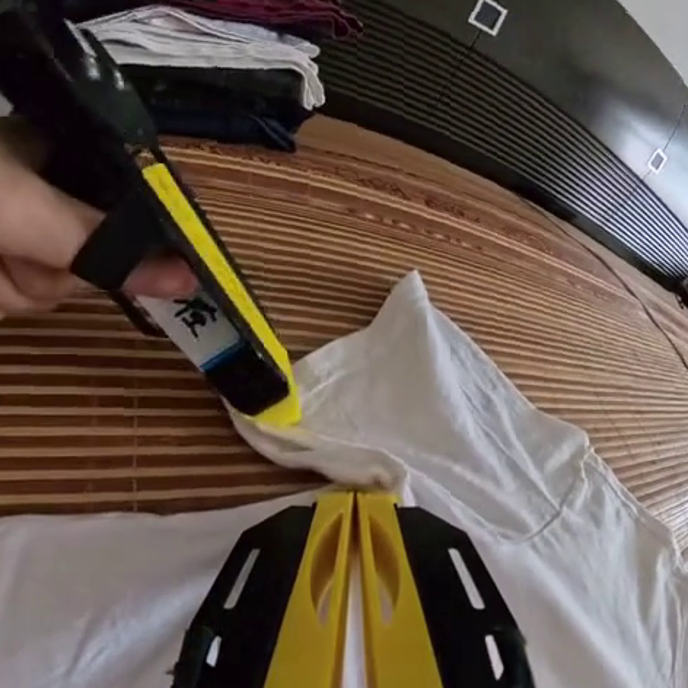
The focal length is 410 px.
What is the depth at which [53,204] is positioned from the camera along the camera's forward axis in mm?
97

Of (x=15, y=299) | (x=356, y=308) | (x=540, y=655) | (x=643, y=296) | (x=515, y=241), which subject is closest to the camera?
(x=15, y=299)

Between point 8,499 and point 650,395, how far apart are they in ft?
1.84

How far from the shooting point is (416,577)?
0.242 feet

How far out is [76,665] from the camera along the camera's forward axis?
0.09m

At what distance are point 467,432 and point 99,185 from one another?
0.20m

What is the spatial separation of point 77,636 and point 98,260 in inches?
4.51

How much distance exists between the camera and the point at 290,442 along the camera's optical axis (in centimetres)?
16.4

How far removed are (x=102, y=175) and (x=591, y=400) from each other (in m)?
0.37

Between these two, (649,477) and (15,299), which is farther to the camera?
(649,477)

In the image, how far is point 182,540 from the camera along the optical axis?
128mm

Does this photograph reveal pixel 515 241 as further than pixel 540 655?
Yes

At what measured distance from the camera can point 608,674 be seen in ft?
0.48

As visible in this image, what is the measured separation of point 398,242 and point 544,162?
2.733ft

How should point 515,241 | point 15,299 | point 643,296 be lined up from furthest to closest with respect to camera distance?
point 643,296, point 515,241, point 15,299

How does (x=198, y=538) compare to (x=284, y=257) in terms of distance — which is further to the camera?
(x=284, y=257)

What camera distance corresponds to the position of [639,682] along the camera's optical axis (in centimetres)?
14.7

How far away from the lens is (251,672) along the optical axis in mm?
52

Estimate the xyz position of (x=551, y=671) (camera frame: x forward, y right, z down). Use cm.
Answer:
(13.9, 10.3, 15.0)

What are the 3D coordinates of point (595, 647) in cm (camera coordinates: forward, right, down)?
(15.5, 13.9, 15.4)

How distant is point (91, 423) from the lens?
14.7 centimetres

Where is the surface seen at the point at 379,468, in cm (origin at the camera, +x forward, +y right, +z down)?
(16.6, 1.5, 5.1)

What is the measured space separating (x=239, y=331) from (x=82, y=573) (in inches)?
3.83
